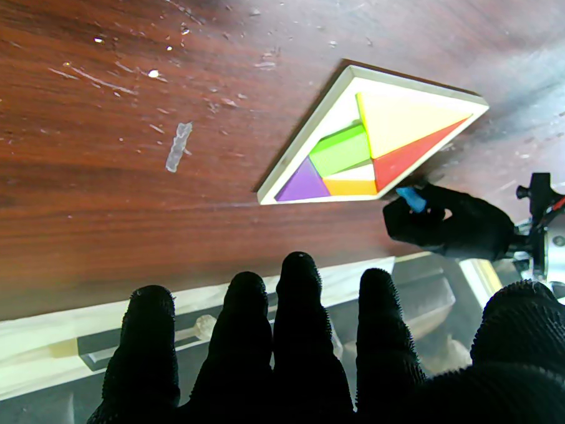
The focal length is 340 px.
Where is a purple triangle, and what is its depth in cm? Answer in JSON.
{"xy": [305, 187], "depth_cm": 34.2}
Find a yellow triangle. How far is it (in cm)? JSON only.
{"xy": [400, 119], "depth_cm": 28.2}
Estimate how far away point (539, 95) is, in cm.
33.1
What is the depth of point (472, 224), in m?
0.38
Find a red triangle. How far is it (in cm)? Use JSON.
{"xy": [397, 161], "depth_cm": 35.3}
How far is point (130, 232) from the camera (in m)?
0.33
